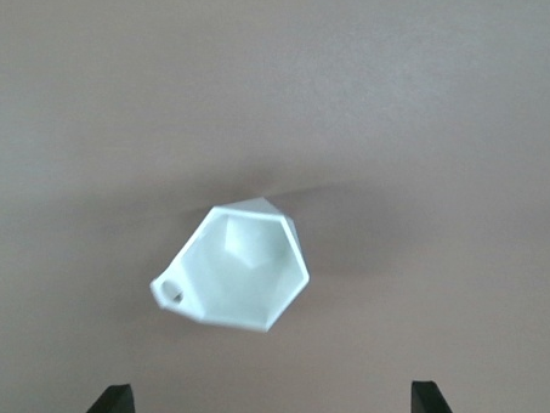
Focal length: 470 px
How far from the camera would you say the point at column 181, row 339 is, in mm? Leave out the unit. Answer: 421
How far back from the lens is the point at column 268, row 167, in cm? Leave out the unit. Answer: 38.9
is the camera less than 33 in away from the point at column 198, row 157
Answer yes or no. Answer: Yes
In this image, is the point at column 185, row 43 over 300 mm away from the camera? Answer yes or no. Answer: Yes
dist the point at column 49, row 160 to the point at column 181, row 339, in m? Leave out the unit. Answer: 0.189
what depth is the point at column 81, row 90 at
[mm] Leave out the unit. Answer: 392
